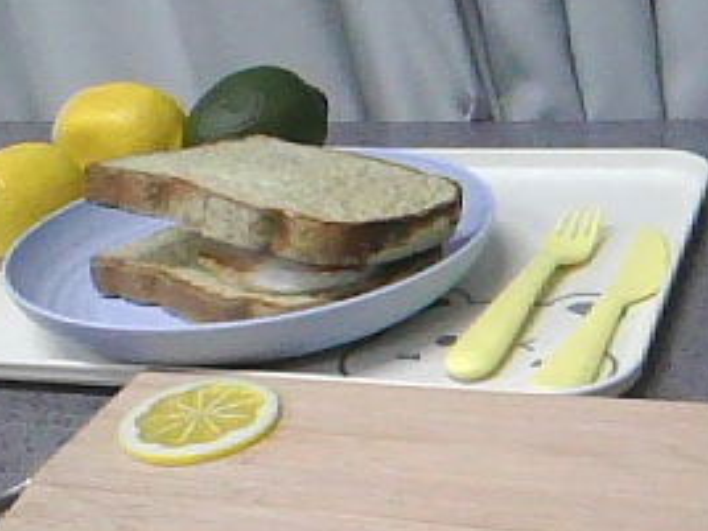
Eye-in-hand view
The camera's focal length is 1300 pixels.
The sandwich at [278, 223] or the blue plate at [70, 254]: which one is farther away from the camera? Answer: the blue plate
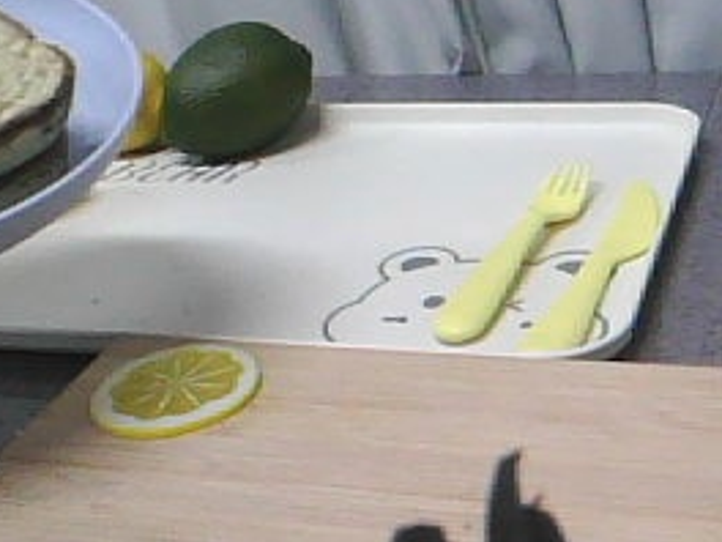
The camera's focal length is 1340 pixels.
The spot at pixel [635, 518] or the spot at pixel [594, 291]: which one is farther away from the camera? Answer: the spot at pixel [594, 291]
